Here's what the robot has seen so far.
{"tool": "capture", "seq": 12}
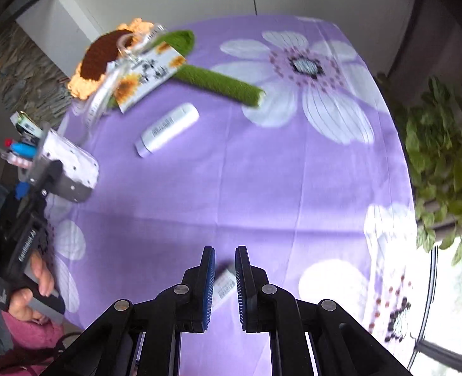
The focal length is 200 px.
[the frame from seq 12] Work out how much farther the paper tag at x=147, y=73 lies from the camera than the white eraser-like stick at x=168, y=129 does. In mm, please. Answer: 28 millimeters
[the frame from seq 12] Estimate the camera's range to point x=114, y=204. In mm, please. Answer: 191 millimeters
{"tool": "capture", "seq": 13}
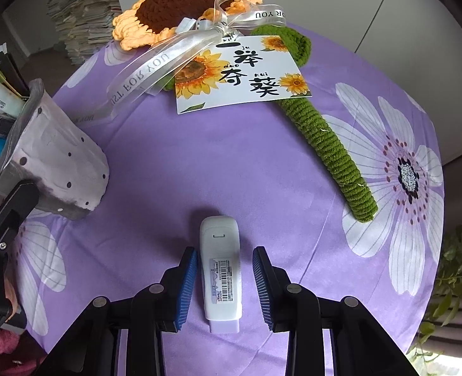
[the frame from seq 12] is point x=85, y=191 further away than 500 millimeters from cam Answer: no
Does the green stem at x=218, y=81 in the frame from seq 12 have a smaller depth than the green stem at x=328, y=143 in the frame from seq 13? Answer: no
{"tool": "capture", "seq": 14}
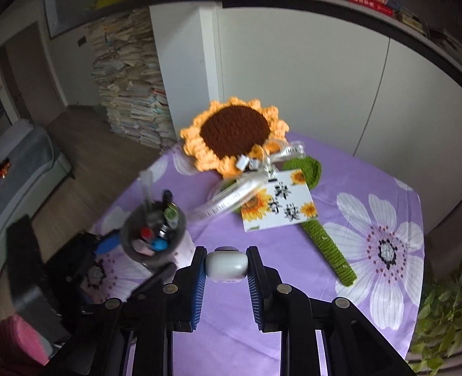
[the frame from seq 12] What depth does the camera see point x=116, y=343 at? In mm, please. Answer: 38 millimeters
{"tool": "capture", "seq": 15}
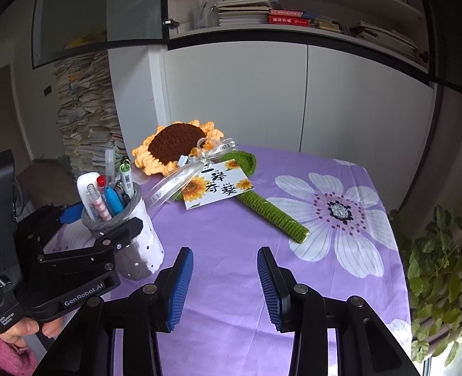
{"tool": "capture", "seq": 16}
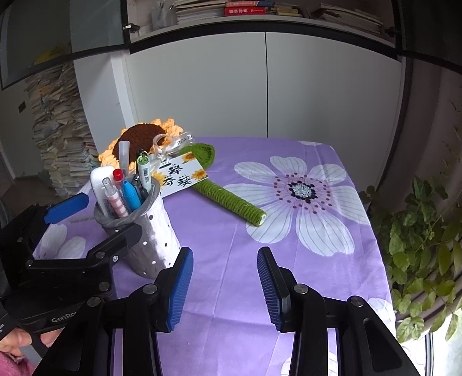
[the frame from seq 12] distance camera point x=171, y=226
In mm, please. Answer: 172 millimeters
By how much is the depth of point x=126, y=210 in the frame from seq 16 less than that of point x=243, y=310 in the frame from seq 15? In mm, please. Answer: 27 millimeters
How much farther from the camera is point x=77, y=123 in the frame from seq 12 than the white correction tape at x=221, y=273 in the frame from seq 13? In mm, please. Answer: 157 millimeters
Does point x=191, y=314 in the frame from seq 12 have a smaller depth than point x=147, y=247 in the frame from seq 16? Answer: yes
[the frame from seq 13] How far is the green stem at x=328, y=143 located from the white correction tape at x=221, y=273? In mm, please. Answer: 120 millimeters
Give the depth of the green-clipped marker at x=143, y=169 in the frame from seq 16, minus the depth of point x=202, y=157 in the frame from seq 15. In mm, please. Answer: -200 millimeters
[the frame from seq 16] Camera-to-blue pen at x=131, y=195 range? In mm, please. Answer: 141 millimeters
